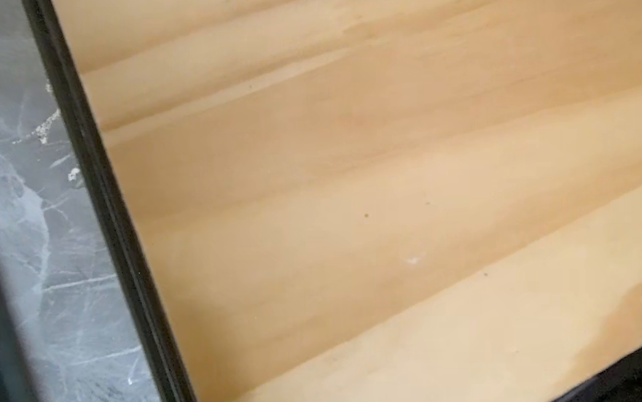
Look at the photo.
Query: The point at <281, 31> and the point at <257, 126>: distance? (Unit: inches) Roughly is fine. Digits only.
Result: 1
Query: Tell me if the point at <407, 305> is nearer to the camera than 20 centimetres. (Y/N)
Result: Y
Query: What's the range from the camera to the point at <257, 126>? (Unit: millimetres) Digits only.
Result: 124
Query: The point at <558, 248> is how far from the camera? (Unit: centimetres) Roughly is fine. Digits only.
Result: 15
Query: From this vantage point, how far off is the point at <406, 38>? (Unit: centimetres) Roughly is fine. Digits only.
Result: 14
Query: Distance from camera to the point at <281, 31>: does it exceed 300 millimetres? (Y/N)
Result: N
